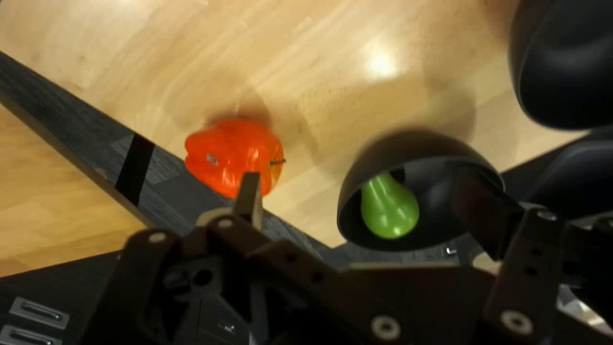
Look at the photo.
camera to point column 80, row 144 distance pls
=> 55.9 inches
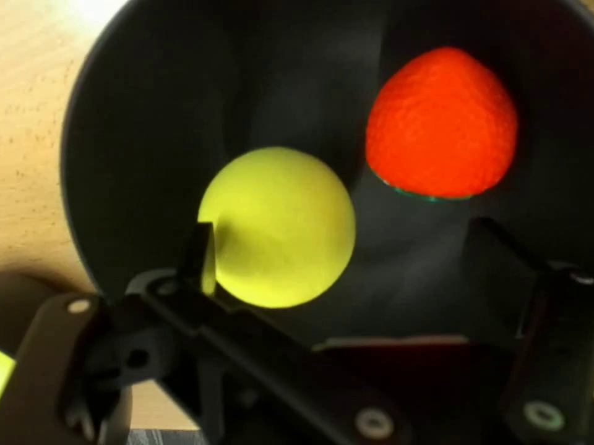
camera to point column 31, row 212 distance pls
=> 9.9 inches
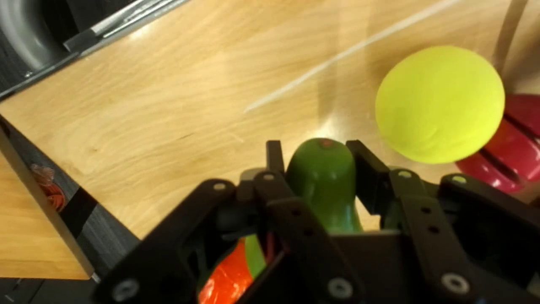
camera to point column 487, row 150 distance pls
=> 6.8 inches
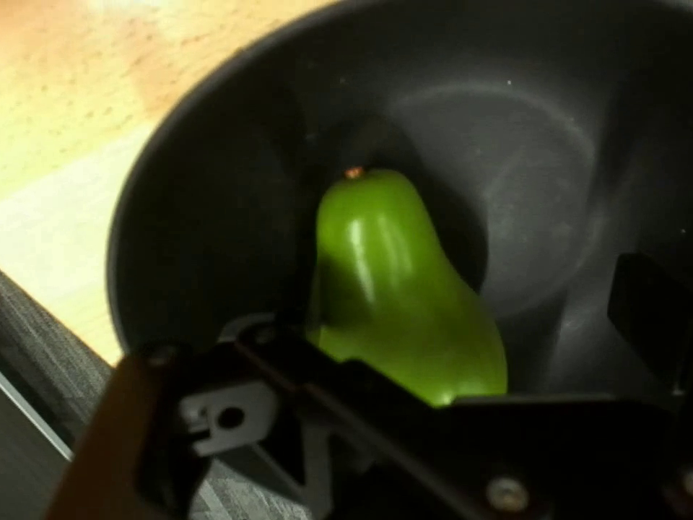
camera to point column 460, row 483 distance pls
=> 2.6 inches
